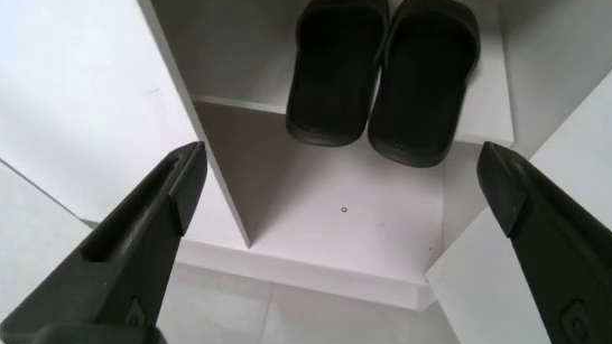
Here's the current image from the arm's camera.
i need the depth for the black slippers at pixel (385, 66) 0.336 m
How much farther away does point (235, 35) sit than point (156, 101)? 0.125 m
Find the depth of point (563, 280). 0.081 m
